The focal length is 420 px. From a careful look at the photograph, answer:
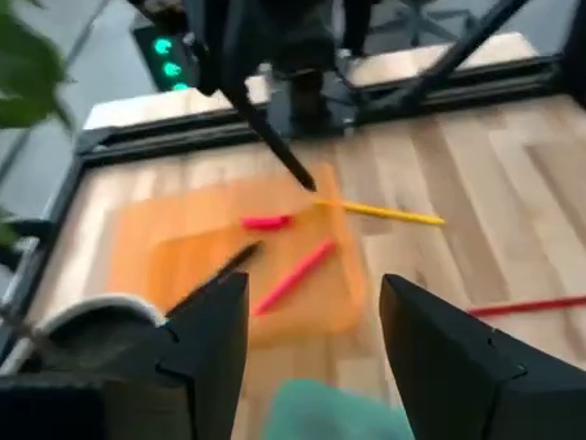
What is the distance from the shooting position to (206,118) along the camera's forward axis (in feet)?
2.19

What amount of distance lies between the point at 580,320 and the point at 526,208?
0.450 feet

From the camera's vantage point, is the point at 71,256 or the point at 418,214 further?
the point at 71,256

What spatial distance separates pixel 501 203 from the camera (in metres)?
0.49

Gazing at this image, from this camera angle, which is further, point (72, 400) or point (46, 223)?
point (46, 223)

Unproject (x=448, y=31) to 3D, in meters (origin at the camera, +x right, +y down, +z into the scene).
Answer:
(0.772, -0.936, 2.113)

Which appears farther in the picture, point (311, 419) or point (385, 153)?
point (385, 153)

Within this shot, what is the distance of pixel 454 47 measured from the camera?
0.54 meters

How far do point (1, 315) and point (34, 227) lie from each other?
1.233 feet

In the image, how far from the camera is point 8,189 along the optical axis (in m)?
2.08

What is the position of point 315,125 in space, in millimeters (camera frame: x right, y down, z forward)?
(31, -133, 601)

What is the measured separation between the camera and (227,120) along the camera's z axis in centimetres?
66.1

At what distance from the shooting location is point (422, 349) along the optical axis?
0.270ft

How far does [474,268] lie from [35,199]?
6.929 ft

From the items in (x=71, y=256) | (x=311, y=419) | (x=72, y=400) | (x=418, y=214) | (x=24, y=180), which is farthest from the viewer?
(x=24, y=180)

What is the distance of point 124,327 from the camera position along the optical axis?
1.073 ft

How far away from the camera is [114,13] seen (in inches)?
129.88

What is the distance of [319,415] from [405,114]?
424mm

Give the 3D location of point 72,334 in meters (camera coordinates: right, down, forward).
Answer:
(-0.174, 0.091, 0.327)

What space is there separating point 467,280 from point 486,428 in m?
0.40

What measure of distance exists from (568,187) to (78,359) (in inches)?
20.70

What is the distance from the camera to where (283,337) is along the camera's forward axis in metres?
0.42

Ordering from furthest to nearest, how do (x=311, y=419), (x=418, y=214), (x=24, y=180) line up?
(x=24, y=180), (x=418, y=214), (x=311, y=419)
